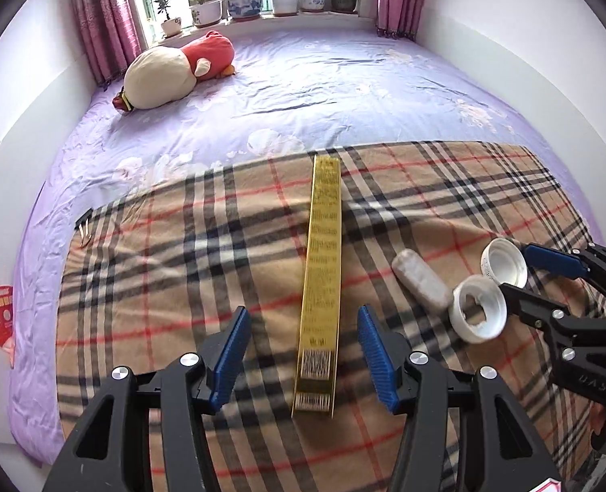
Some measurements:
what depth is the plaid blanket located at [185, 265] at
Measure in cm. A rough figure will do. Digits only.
14

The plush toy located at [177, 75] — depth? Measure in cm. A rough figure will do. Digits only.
67

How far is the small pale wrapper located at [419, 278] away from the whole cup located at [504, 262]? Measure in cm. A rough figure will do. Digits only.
7

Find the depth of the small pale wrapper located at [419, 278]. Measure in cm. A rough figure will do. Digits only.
13

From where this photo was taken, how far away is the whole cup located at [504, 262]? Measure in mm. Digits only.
129

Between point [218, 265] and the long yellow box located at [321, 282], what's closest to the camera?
long yellow box located at [321, 282]

